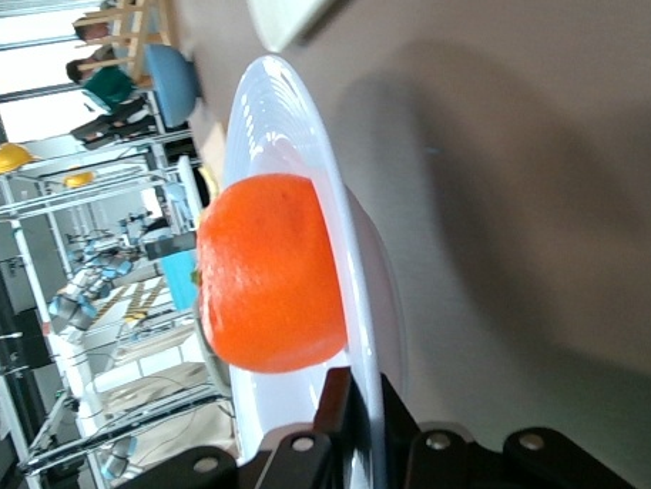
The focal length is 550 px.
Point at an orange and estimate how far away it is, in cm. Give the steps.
Location: (271, 300)
Opposite edges: (250, 177), (280, 371)
Apparent size = sqrt((280 - 250)**2 + (371 - 177)**2) = 196 px
Real size ~ 6.8 cm
Depth = focal length * real size / apparent size = 550 * 6.8 / 196 = 19.1 cm
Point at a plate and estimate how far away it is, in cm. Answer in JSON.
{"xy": [277, 133], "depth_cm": 23.4}
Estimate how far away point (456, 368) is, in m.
0.25
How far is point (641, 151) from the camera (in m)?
0.13
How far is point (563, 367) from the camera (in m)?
0.18
